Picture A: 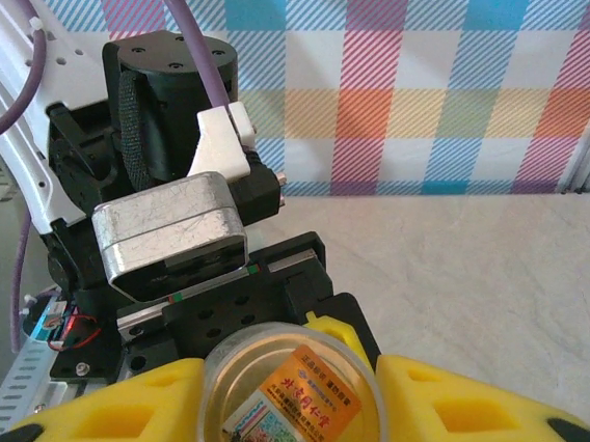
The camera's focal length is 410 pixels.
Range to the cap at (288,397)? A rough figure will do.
Maybe 8 cm.
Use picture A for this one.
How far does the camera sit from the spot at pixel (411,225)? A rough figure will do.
The camera is 64 cm from the spot at pixel (411,225).
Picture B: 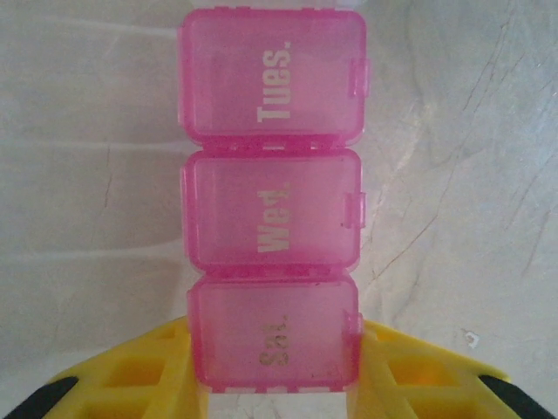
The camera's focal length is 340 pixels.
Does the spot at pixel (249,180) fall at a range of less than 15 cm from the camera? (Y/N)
Y.
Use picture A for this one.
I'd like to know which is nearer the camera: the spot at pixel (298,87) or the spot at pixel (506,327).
Pretty sure it's the spot at pixel (506,327).
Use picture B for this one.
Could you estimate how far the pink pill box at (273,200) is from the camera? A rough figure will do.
It's about 8 cm away.
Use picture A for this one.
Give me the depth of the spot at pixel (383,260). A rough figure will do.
Approximately 58 cm.
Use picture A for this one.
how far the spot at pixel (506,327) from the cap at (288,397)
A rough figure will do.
Close to 48 cm.
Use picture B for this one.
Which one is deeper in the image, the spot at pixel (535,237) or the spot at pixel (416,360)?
The spot at pixel (535,237), I'd say.
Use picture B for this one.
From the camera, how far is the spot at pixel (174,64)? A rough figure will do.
Its depth is about 9 cm.
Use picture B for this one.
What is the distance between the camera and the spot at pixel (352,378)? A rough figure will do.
Maybe 8 cm.
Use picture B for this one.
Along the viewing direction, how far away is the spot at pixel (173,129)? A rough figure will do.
The spot at pixel (173,129) sits about 9 cm away.
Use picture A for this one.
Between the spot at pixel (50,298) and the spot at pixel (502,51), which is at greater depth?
The spot at pixel (502,51) is more distant.
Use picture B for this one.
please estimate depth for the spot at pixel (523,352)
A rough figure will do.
Depth: 14 cm.
